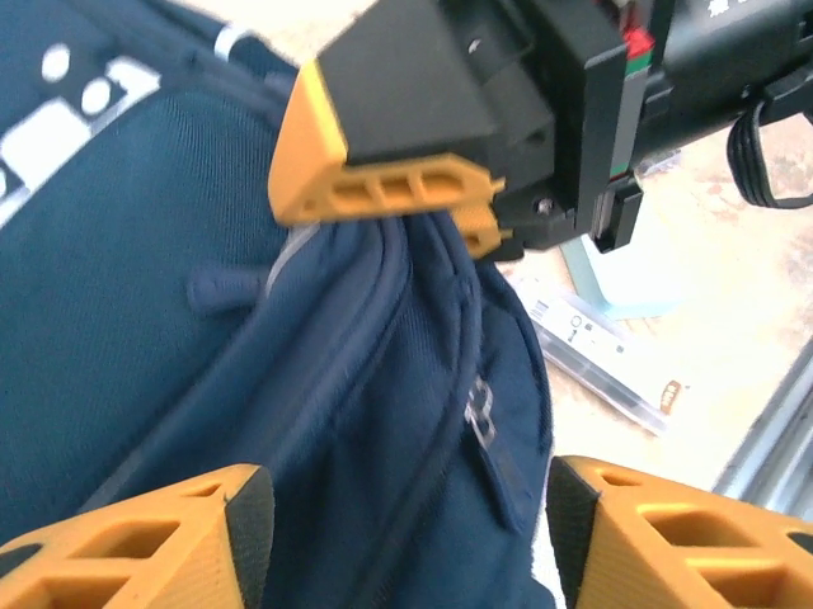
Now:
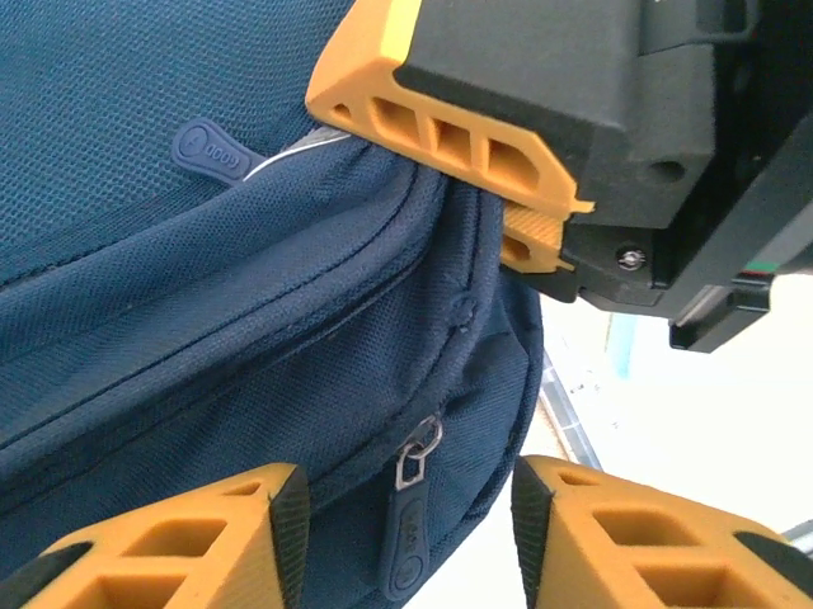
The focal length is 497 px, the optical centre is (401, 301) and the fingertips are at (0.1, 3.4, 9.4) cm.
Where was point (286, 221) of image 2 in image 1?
[305, 307]
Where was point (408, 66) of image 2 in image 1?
[351, 157]
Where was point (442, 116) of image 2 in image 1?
[385, 177]
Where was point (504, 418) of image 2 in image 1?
[523, 365]
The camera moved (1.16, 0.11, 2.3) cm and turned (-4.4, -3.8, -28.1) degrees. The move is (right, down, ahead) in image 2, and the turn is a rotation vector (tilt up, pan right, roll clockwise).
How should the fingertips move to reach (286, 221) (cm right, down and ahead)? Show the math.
Same point in image 1: (305, 307)
Lens distortion: small
With the camera's turn undone = (305, 307) rotated by (4.4, 3.8, 28.1) degrees = (355, 233)
Parallax in x = 355 - 286 = 69 px
Pixels from centre = 355 - 401 = -46 px
Depth = (focal length × move right - pixels from centre × move ahead) / parallax = (497 × 1.16 - (-46) × 2.3) / 69 = (576.52 - (-105.8)) / 69 = 682.32 / 69 = 9.9 cm
Right of the camera = (x - centre x) × depth / focal length = (286 - 401) × 9.9 / 497 = -2.3 cm
Down from the camera = (y - centre y) × depth / focal length = (221 - 301) × 9.9 / 497 = -1.6 cm
Offset = (right, down, depth) - fingertips = (-2.3, -1.6, 9.9) - (0.1, 3.4, 9.4) = (-2.4, -5.0, 0.5) cm
Between the fingers? no
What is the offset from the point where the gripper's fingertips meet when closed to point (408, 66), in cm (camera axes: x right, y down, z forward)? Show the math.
Same point in image 1: (351, 157)
Lens distortion: small
With the camera's turn undone = (351, 157) rotated by (4.4, 3.8, 28.1) degrees = (467, 117)
Parallax in x = 467 - 408 = 59 px
Pixels from centre = 467 - 401 = 66 px
Depth = (focal length × move right - pixels from centre × move ahead) / parallax = (497 × 1.16 - 66 × 2.3) / 59 = (576.52 - 151.8) / 59 = 424.72 / 59 = 7.2 cm
Right of the camera = (x - centre x) × depth / focal length = (408 - 401) × 7.2 / 497 = 0.1 cm
Down from the camera = (y - centre y) × depth / focal length = (66 - 301) × 7.2 / 497 = -3.4 cm
Offset = (right, down, depth) - fingertips = (0.1, -3.4, 7.2) - (0.1, 3.4, 9.4) = (0.0, -6.8, -2.2) cm
Between the fingers? no
